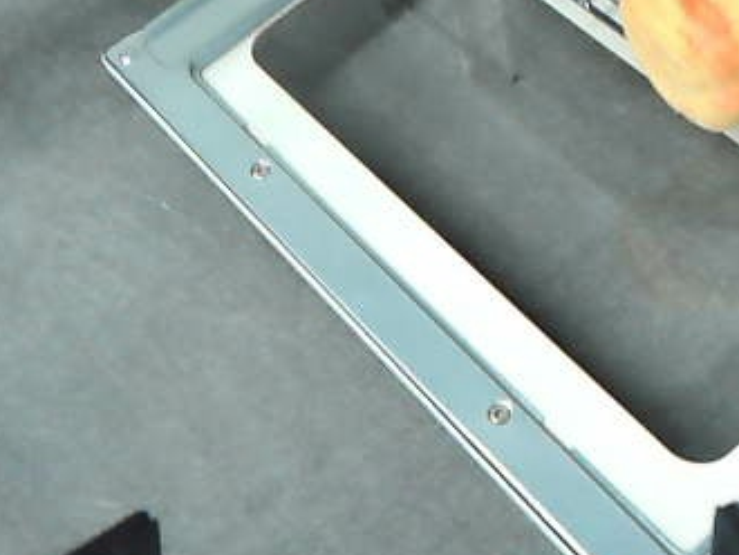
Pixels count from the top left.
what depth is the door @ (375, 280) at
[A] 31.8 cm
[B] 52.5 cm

[A] 31.8 cm

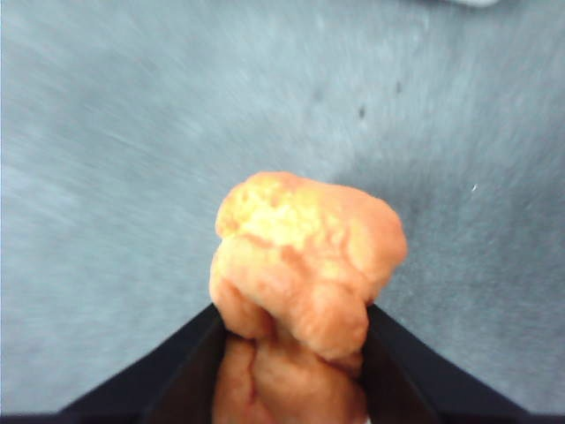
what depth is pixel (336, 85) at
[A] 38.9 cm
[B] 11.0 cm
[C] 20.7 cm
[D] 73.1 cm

[C] 20.7 cm

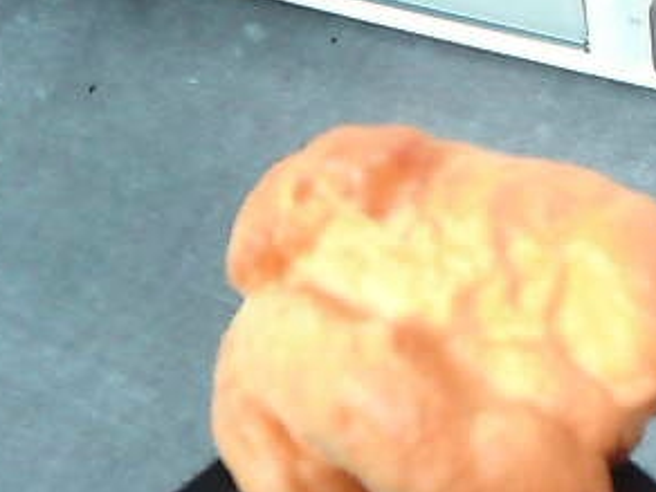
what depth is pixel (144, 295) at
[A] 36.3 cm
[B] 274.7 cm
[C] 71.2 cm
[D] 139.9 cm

[A] 36.3 cm

